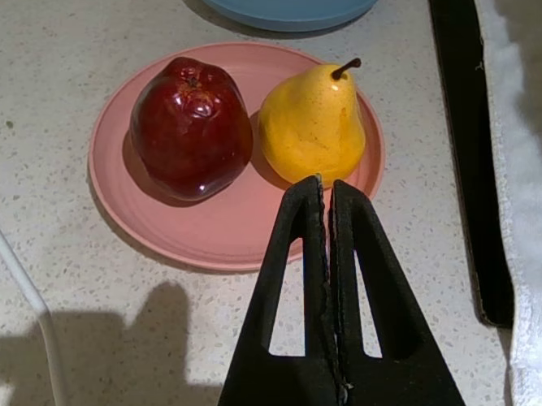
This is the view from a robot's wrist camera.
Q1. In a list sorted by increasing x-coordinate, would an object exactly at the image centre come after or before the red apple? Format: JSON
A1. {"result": "after"}

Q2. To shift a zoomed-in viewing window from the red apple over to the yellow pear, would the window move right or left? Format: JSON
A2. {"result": "right"}

